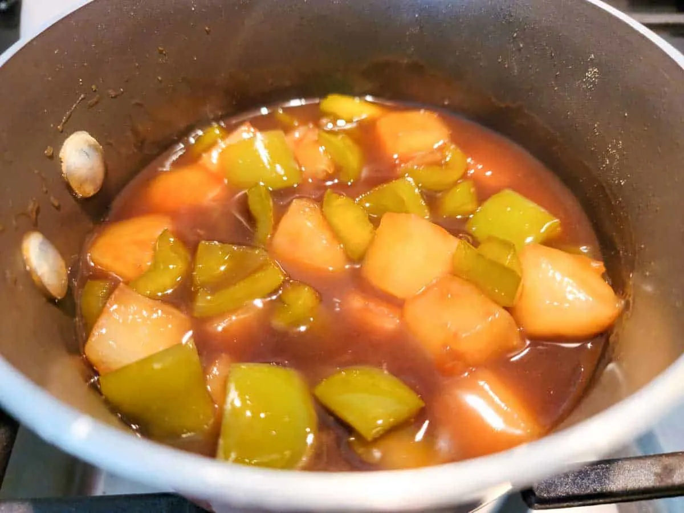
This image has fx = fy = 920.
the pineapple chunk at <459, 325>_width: 0.03 metres
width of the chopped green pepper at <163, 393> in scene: 0.03 metres
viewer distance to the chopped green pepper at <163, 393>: 0.27 metres
